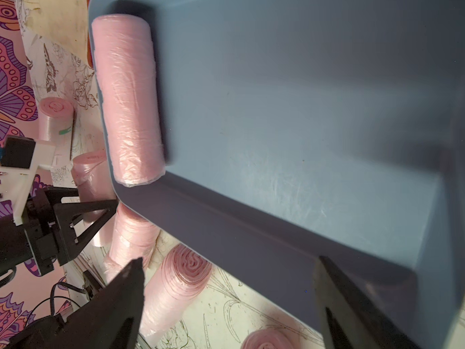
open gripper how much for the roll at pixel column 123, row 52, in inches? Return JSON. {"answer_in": 1.8}
